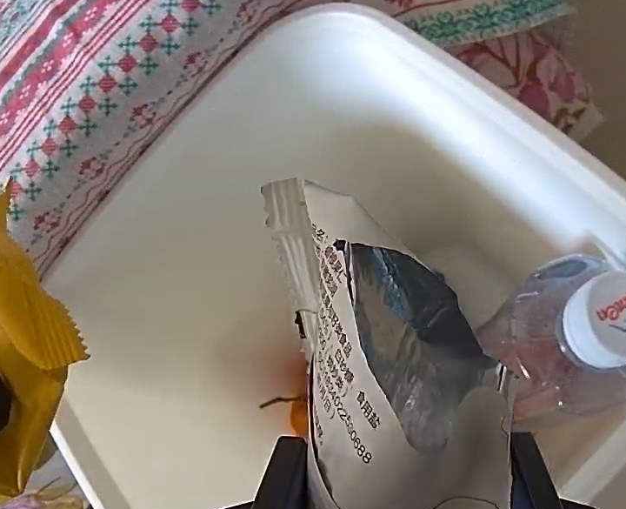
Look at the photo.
Question: Distance of the spot at (456, 79) from the lens? Answer in inches.
Answer: It's roughly 9.2 inches from the lens.

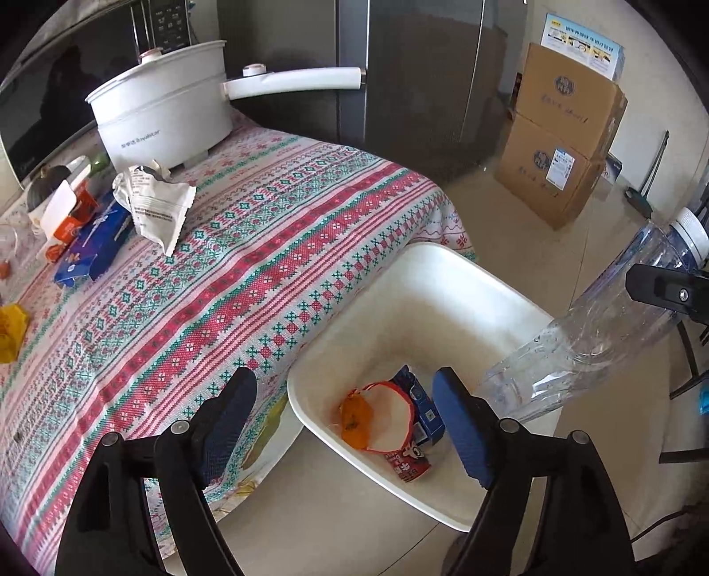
Question: Distance of the white bin @ (426, 275) from the lens? Answer in inches.
Answer: It's roughly 12.0 inches from the lens.

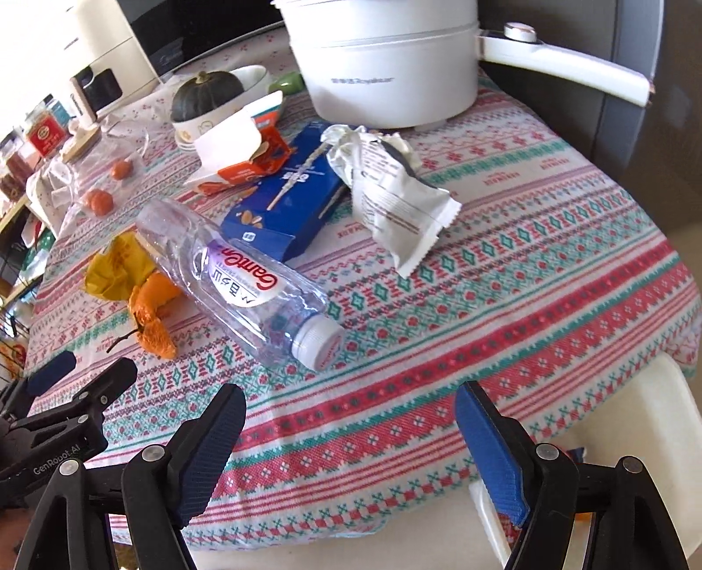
Question: Distance of the blue box @ (285, 202) from the lens? Answer in inches.
Answer: It's roughly 10.7 inches from the lens.

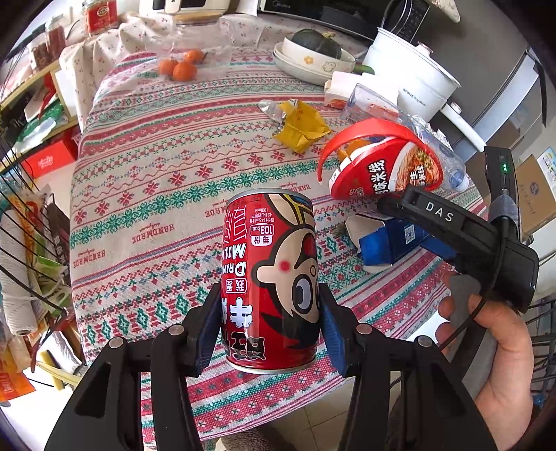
Question: Distance of the red milk drink can @ (271, 278) from the lens? Answer in inches.
Answer: It's roughly 3.3 inches from the lens.

